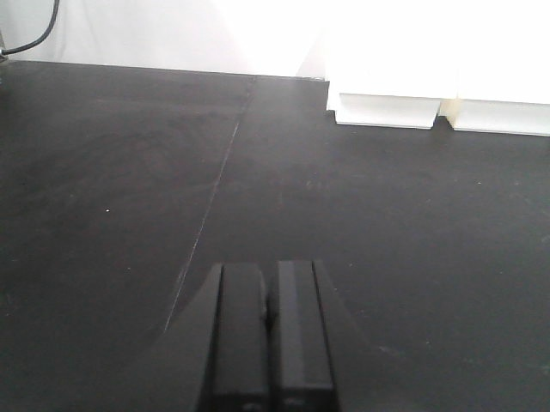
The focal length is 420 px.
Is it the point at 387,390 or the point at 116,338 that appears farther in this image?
the point at 116,338

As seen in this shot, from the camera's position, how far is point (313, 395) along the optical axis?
0.07m

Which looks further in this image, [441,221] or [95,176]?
[95,176]

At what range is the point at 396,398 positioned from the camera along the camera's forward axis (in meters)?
0.07

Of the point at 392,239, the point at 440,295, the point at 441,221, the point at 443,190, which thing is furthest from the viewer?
the point at 443,190

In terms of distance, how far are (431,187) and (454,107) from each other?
0.18 metres

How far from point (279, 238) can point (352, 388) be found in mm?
309

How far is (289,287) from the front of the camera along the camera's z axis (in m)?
0.10

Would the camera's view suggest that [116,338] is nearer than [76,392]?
No

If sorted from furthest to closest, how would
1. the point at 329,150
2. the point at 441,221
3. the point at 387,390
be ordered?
the point at 329,150
the point at 441,221
the point at 387,390

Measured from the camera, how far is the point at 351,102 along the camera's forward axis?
569mm

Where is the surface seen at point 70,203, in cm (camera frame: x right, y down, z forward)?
(-18.8, 1.6, 41.3)

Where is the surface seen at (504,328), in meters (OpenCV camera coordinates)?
(0.168, 0.100, 0.303)

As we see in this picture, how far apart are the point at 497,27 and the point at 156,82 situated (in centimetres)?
56.7

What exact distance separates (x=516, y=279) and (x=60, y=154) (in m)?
0.48

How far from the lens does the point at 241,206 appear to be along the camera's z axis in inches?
16.39

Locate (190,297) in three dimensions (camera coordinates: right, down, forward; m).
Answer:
(-0.056, 0.082, 0.315)

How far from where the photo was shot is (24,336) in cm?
28.4

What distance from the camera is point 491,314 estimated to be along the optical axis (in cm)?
31.2

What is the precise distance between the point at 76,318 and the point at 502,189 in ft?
1.42

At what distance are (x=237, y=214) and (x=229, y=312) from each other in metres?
0.32

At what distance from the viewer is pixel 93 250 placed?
35.7cm

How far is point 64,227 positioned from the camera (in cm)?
38.1
